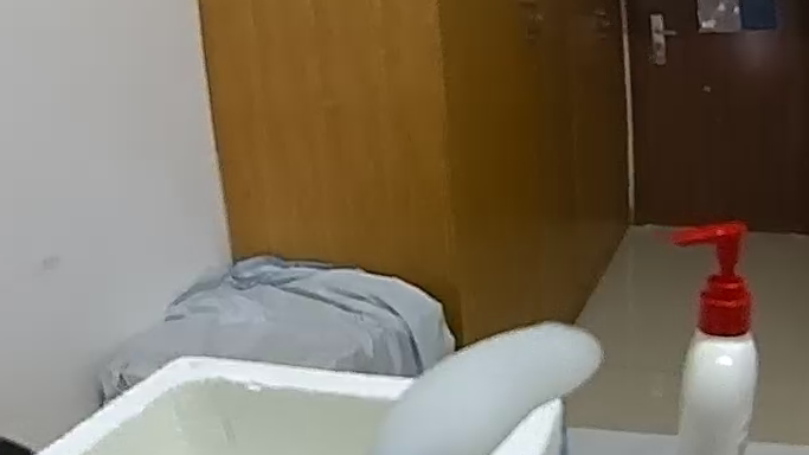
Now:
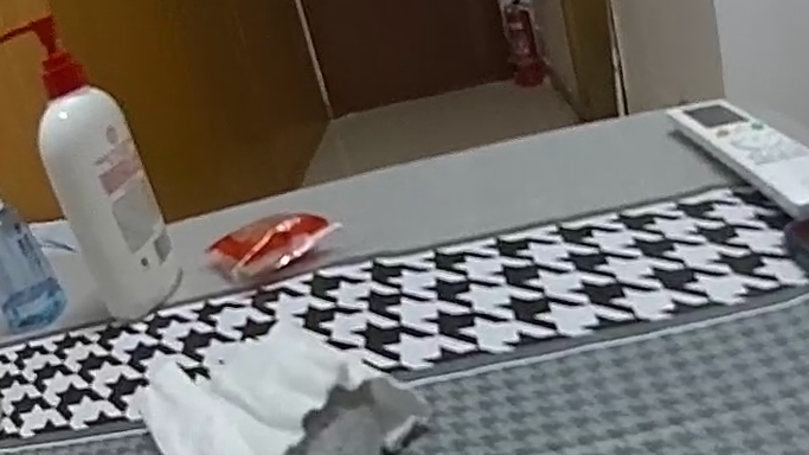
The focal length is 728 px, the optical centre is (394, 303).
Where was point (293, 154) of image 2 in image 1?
[593, 252]
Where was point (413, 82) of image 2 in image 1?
[719, 210]
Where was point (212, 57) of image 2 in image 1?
[556, 141]
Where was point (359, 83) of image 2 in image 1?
[666, 196]
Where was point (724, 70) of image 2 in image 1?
out of view
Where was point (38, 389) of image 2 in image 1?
out of view
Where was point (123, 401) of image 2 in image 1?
out of view
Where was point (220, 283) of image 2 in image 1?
out of view
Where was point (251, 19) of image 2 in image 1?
[591, 108]
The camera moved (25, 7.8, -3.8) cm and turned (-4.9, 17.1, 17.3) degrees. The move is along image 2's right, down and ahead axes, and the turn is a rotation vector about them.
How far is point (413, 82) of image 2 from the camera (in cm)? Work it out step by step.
Same point in image 1: (719, 210)
Lens distortion: too large to triangulate
Depth ≈ 382.4 cm
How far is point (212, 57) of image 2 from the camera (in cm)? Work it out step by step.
Same point in image 1: (556, 141)
Lens distortion: too large to triangulate
Depth ≈ 224.3 cm
